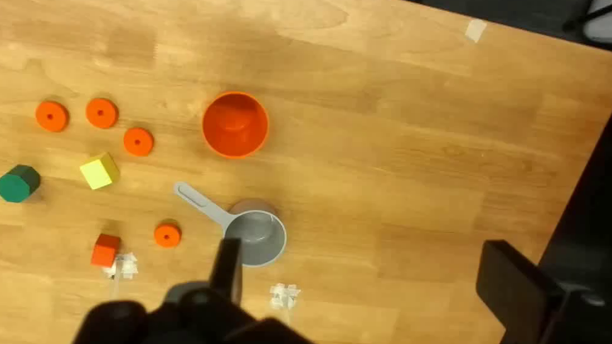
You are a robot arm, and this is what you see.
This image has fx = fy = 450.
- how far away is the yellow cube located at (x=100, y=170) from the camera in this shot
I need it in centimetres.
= 56.0
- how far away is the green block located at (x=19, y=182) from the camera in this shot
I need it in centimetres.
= 54.4
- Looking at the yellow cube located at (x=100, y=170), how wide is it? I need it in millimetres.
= 40
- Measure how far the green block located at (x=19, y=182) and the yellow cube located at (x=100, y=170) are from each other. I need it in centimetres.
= 9.5
